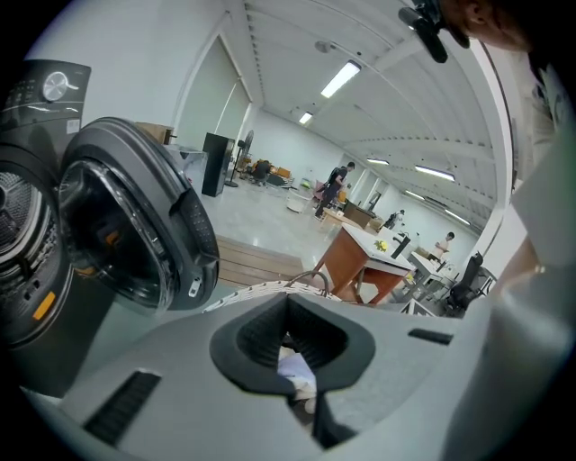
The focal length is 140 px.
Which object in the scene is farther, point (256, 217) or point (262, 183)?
point (262, 183)

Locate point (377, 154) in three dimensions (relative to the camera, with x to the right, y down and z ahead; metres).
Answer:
(3.341, -2.651, 4.100)

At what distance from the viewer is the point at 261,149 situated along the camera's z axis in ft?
15.587

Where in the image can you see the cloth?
[294, 367]

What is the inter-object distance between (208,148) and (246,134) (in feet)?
10.398

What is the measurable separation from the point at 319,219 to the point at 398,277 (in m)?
2.792

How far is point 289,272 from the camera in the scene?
1.264m

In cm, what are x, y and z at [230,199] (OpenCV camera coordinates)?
(-106.5, -51.8, 246.8)

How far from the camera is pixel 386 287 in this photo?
3.105ft

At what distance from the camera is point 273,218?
2496 millimetres

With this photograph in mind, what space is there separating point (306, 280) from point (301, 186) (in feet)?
15.396

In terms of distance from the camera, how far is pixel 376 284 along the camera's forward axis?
1.030 metres

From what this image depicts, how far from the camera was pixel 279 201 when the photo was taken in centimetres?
362.2

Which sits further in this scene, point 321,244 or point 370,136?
point 370,136

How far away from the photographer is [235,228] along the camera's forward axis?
1.728 metres

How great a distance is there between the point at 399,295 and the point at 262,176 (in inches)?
170.18

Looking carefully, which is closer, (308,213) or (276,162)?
(308,213)

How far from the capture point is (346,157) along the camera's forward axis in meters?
4.793
